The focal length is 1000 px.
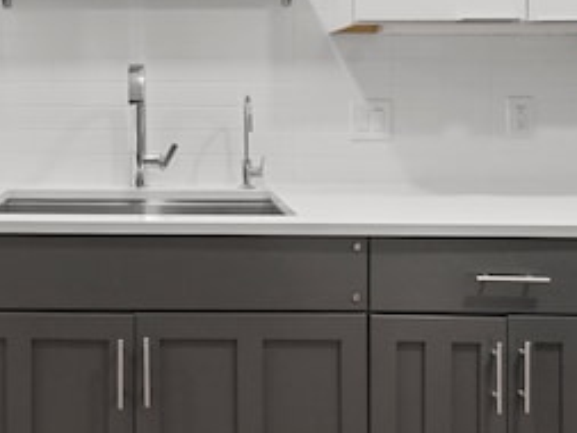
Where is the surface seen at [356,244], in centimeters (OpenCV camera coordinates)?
(15, 6, 226)

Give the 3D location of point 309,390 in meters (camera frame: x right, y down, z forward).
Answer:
(0.04, 0.38, 2.28)

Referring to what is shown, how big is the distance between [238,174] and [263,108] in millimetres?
204

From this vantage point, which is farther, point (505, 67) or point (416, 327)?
point (505, 67)

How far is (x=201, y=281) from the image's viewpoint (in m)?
2.23

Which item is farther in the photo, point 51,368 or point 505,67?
point 505,67

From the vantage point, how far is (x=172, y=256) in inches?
87.4

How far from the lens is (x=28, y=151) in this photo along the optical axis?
2.80m

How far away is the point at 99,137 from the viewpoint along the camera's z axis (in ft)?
9.26

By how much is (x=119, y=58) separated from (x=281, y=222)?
34.6 inches

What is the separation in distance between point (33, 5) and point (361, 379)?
54.8 inches

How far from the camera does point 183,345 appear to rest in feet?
7.37

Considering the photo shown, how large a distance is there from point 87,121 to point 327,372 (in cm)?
104

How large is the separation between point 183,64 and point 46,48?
1.31ft

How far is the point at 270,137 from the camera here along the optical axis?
2895mm

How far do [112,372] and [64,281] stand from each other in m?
0.23

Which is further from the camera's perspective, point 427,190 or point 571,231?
point 427,190

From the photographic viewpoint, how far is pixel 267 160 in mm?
2897

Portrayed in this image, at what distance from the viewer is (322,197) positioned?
109 inches

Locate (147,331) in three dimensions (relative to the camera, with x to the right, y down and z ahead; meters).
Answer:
(-0.31, 0.26, 2.23)

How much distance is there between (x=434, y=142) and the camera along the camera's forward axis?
295cm
